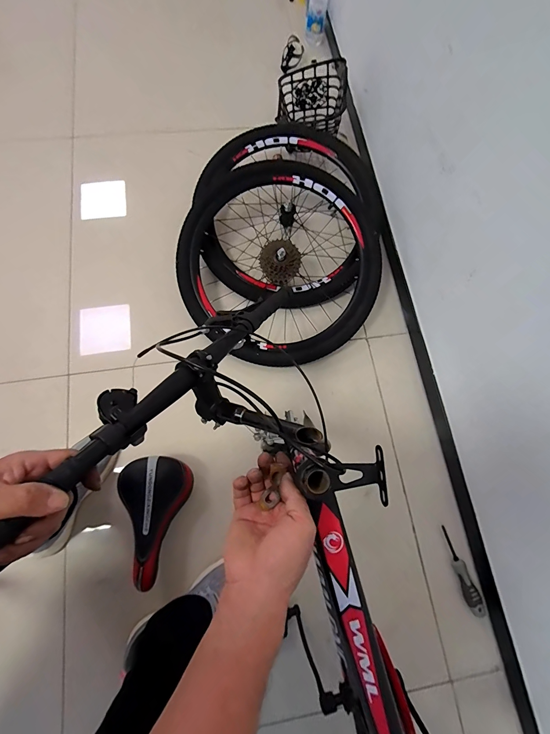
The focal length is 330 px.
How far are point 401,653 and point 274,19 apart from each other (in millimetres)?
2380

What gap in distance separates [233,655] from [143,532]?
482 mm

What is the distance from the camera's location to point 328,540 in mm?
378

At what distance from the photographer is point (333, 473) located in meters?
0.36

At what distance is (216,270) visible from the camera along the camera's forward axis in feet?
2.94

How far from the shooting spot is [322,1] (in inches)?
46.96

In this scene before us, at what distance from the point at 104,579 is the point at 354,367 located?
790 mm

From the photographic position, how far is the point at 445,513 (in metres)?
0.82

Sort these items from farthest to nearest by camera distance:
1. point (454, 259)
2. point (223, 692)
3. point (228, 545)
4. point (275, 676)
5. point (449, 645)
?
point (454, 259)
point (449, 645)
point (275, 676)
point (228, 545)
point (223, 692)

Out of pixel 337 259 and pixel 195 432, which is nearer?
pixel 195 432

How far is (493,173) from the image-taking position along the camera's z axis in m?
0.88

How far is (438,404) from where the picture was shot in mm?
901

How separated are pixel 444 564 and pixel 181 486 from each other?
0.65 m

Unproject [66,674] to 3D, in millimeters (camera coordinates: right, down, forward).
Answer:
(-435, 643, 694)

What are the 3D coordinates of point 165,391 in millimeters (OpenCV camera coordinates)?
(-137, 30, 415)

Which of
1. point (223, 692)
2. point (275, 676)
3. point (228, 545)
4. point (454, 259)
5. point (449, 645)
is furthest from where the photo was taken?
point (454, 259)

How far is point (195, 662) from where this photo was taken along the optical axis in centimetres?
28.8

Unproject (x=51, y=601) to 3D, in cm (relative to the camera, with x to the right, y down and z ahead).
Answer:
(-49.9, 52.4, 74.1)

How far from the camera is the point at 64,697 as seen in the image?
2.217ft

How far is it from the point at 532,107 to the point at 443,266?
399 mm

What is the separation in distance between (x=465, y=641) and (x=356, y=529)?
33.8 centimetres

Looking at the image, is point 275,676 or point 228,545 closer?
point 228,545

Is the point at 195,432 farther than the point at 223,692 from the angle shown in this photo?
Yes
